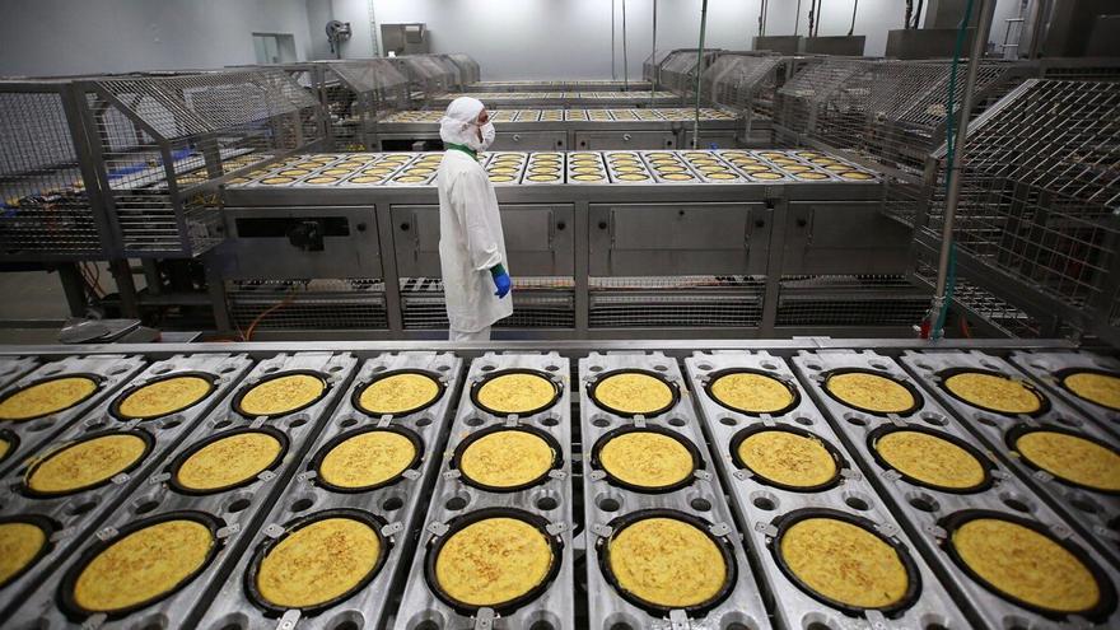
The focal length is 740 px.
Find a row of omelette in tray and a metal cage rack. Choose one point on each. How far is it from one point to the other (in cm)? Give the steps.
Row of omelette in tray: at (560, 169), depth ≈ 475.6 cm
Metal cage rack: at (883, 103), depth ≈ 405.4 cm
Difference across the image ≈ 179.0 cm
Depth difference = 475.6 − 405.4 = 70.2 cm
Distance = √(difference across the image² + depth difference²) = √(179.0² + 70.2²) = 192.3 cm
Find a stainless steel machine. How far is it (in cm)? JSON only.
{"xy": [574, 247], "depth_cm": 436.3}
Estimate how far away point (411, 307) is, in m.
4.560
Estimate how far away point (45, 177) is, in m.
3.710
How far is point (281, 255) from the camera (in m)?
4.395
